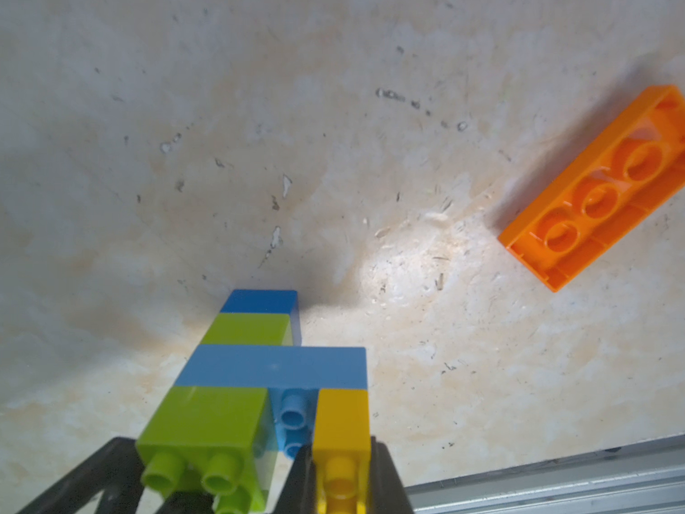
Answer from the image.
Q1. How far is the loose orange brick seen at (607, 186) from point (168, 92)?
A: 359 millimetres
B: 35 millimetres
C: 76 millimetres
D: 165 millimetres
A1. D: 165 millimetres

Q2. I'd like the distance from the camera to the loose orange brick seen at (607, 186).
A: 62 millimetres
B: 18 millimetres
C: 34 millimetres
D: 113 millimetres
A2. D: 113 millimetres

Q3. What's the depth of point (10, 393) in this frame?
A: 118 millimetres
B: 187 millimetres
A3. B: 187 millimetres

Q4. How far away does point (168, 92) sit from the point where this was shot?
A: 117 millimetres
B: 230 millimetres
C: 323 millimetres
D: 164 millimetres
A4. A: 117 millimetres

Q5. Distance from camera: which is greater, point (558, 226) or point (435, 433)?
A: point (558, 226)
B: point (435, 433)
A5. B: point (435, 433)

